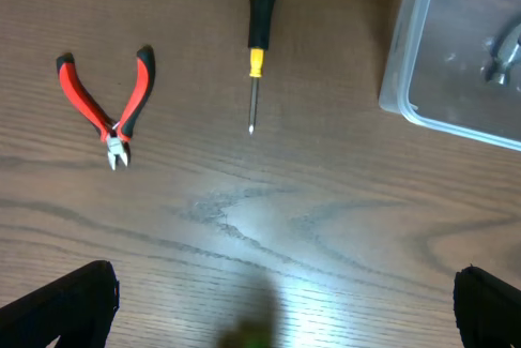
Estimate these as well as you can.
Operator: As a diptych made by cutting this image in two, which panel shows the hammer at <514, 53>, right or left?
Robot: Right
Operator: If the container at <466, 2> were shoved to the right across the picture, would it head toward the edge or the middle?
Robot: The edge
Operator: After a vertical flip of this frame, where would the hammer at <514, 53> appear: right or left?
Robot: Right
